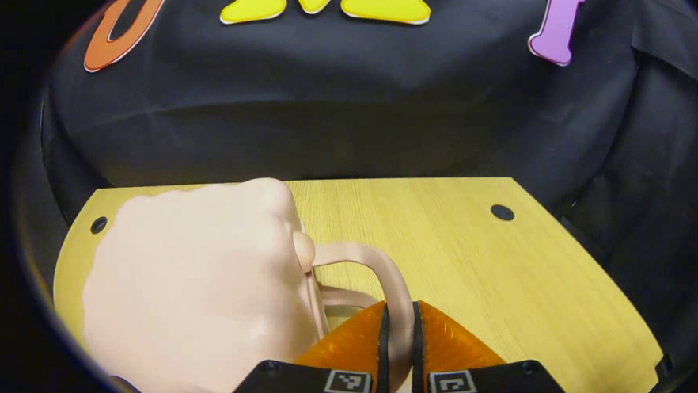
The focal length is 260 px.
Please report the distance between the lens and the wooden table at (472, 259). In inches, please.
14.5 in
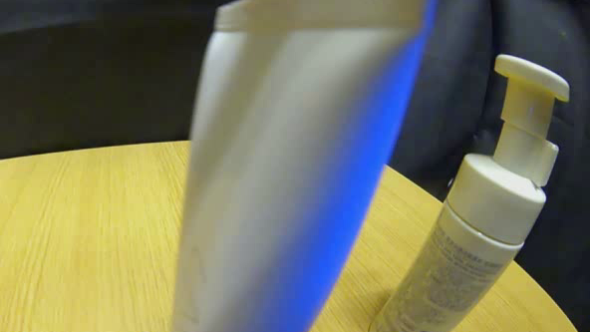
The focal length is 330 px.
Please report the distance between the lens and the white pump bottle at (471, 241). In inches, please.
4.4 in
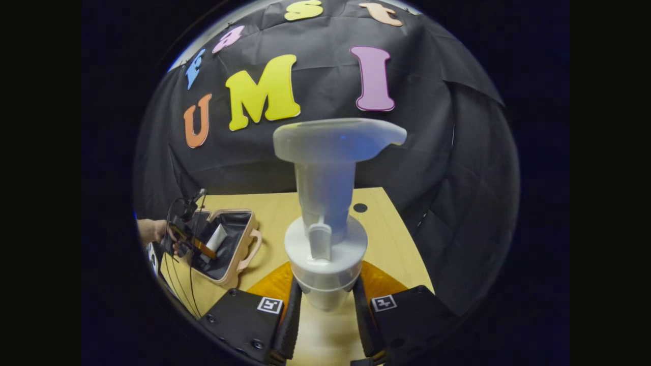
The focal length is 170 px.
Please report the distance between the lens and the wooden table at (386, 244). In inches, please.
17.0 in
